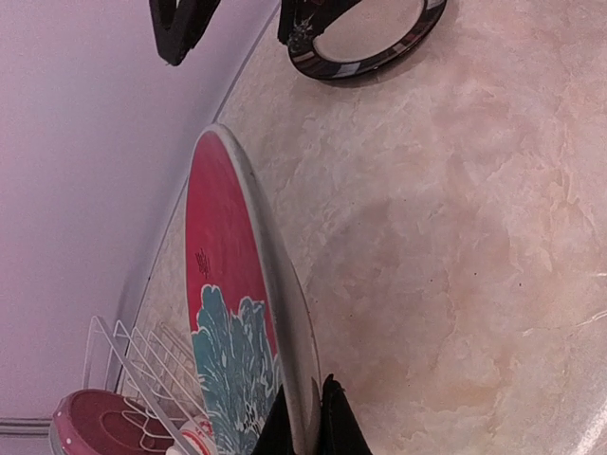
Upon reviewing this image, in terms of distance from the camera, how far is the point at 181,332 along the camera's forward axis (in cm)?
45.4

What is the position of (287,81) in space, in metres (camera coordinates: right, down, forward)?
(-0.023, -0.202, 0.431)

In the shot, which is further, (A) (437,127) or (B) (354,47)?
(B) (354,47)

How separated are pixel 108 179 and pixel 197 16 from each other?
44.2cm

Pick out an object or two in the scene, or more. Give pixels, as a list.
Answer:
- teal flower [216, 327]

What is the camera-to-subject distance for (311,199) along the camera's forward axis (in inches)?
14.10

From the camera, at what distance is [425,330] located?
25.5 centimetres

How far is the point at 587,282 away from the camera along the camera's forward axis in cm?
18.2

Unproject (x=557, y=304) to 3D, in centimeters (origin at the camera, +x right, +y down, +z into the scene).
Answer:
(18.7, 5.7, 19.4)

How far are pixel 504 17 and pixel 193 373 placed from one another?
57.6 cm

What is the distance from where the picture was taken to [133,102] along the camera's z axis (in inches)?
17.48

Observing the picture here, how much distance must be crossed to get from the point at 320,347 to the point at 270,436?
10.09 inches

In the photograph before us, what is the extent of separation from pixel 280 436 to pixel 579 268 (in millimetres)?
243

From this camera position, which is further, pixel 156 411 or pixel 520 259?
pixel 156 411

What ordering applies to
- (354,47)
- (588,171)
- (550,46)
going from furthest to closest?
(354,47), (550,46), (588,171)

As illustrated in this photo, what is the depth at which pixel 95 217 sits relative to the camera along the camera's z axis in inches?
18.39

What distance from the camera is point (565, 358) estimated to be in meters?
0.180

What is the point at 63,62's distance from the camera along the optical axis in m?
0.341
